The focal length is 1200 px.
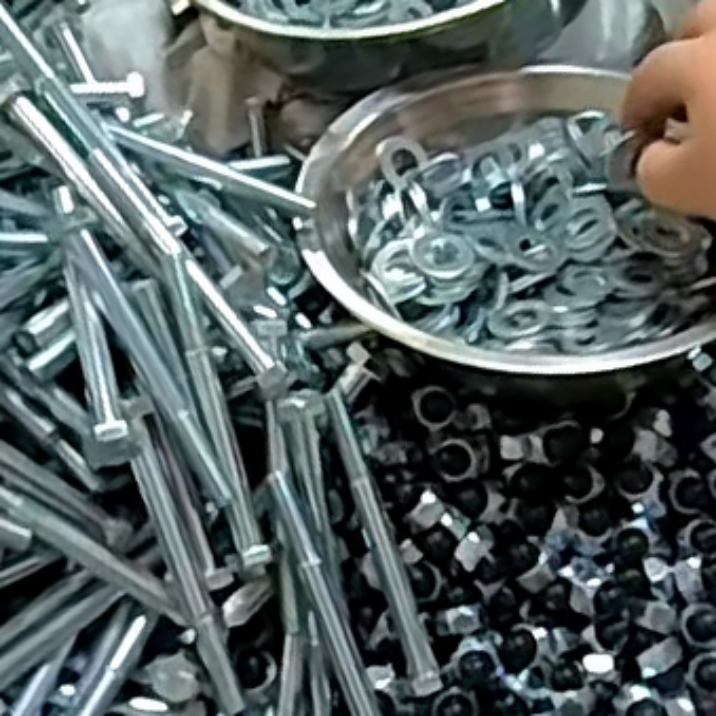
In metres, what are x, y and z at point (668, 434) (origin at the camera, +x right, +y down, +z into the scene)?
(0.116, 0.028, 0.439)

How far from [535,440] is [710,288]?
0.293 feet

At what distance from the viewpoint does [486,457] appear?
423 mm

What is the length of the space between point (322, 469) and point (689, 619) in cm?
13.8

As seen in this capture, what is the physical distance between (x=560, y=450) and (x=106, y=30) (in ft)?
1.11

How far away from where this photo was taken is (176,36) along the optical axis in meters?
0.62

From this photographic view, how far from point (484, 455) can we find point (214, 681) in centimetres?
11.8

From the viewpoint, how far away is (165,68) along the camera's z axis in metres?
0.59

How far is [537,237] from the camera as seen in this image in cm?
45.2

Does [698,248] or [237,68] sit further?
[237,68]

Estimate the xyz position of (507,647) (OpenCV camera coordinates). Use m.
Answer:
(0.051, 0.098, 0.403)

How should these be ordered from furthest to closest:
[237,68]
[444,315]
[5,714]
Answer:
[237,68]
[444,315]
[5,714]

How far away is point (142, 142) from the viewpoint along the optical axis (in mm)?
441

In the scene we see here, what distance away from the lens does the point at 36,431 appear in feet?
1.30

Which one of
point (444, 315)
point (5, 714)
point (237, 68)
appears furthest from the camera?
point (237, 68)

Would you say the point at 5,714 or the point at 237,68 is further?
the point at 237,68

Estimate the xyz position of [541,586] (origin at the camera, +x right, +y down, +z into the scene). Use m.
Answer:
(0.064, 0.079, 0.410)

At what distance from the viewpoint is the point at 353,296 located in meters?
0.41

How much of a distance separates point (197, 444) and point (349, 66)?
221 millimetres

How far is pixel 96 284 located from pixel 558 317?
0.16 meters

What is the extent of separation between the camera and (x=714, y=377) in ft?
1.47

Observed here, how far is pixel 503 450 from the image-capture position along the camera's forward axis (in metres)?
0.42
